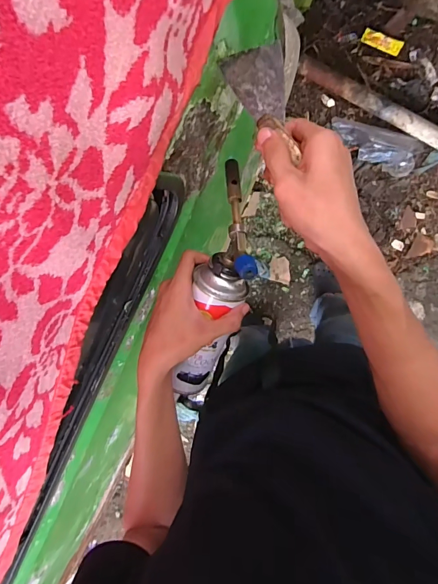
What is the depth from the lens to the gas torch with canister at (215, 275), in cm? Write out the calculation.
Opposite edges: (239, 171), (175, 393)
Real size parallel to the image plane ≈ 26.2 cm
Size in pixels = √((239 − 175)² + (393 − 171)²) = 231 px
Focal length ≈ 370 px
Depth = focal length × real size ÷ size in pixels = 370 × 26.2 ÷ 231 = 42.0 cm
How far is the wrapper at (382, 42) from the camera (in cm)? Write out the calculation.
Opposite edges: (362, 34), (401, 50)
Real size parallel to the image plane ≈ 13.4 cm
Size in pixels = √((401 − 362)² + (50 − 34)²) = 42 px
Depth = focal length × real size ÷ size in pixels = 370 × 13.4 ÷ 42 = 118.0 cm
